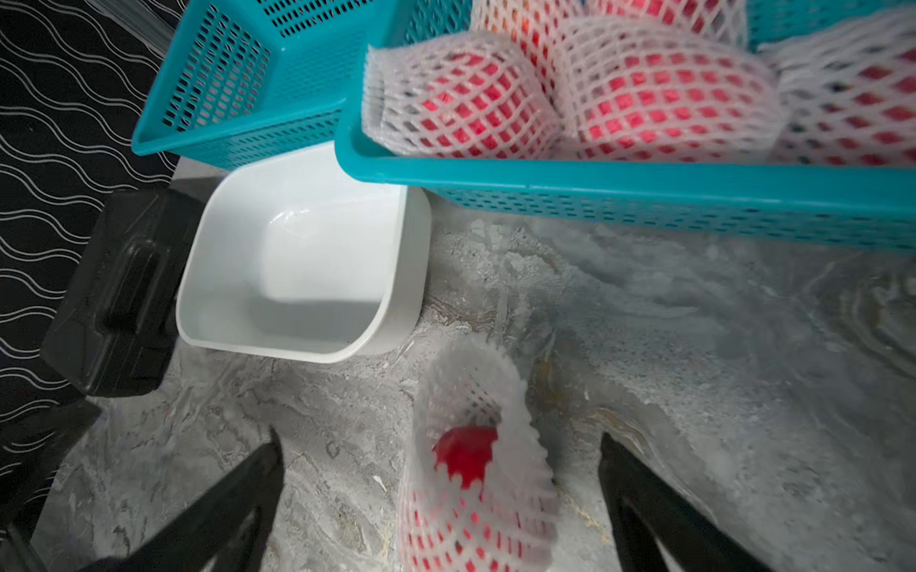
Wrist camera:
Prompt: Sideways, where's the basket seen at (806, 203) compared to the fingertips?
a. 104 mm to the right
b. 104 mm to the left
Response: a

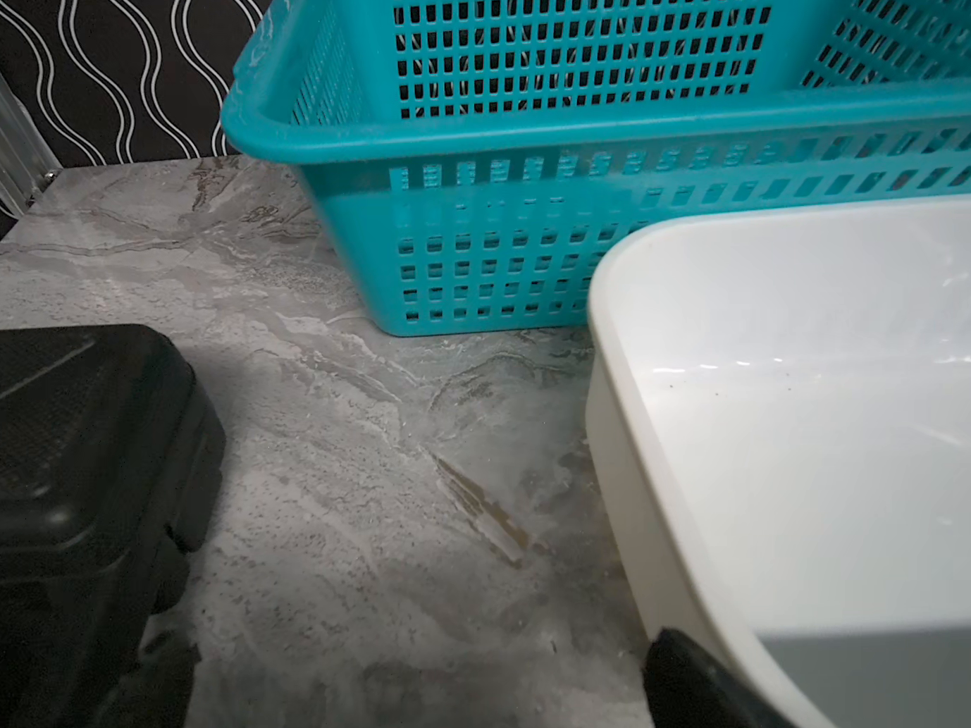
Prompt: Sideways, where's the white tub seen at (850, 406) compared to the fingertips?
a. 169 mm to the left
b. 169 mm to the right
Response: b

